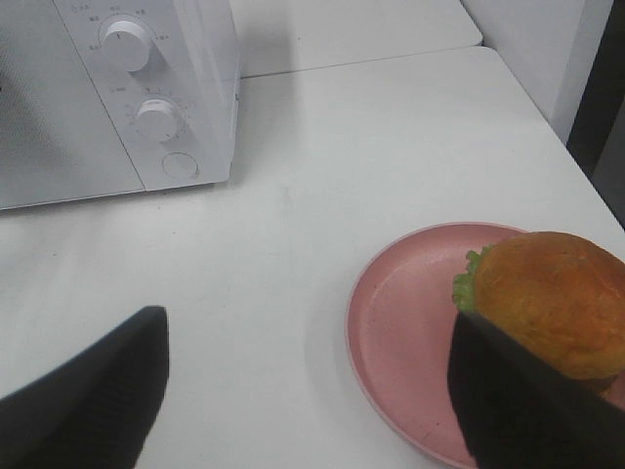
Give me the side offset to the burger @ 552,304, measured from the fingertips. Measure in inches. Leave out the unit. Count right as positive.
5.3
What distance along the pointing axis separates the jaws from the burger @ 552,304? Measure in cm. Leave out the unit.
13.2
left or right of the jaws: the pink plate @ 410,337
right
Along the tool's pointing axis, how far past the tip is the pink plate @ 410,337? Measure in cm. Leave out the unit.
21.9
